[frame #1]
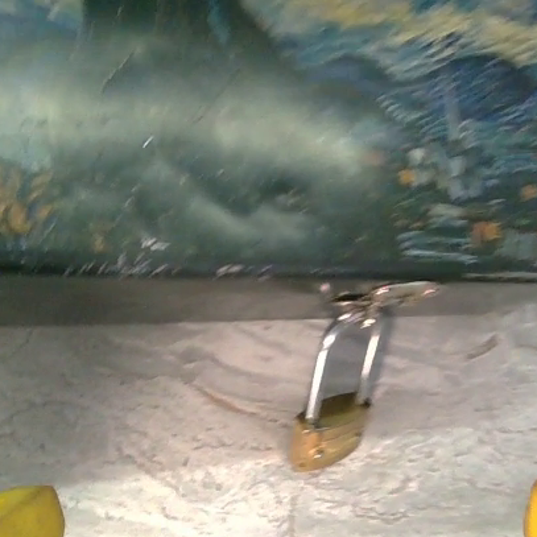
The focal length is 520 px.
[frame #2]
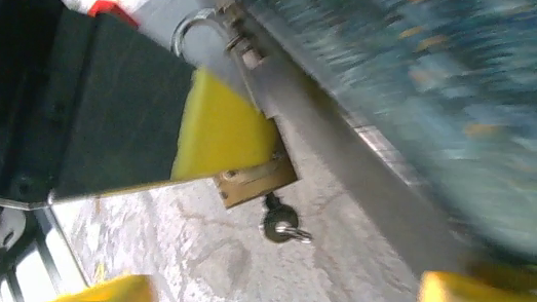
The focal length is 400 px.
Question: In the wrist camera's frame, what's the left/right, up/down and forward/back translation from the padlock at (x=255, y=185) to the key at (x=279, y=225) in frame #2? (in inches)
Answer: 0.3 inches to the right, then 0.6 inches down, then 0.3 inches forward

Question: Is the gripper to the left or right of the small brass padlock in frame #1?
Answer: left

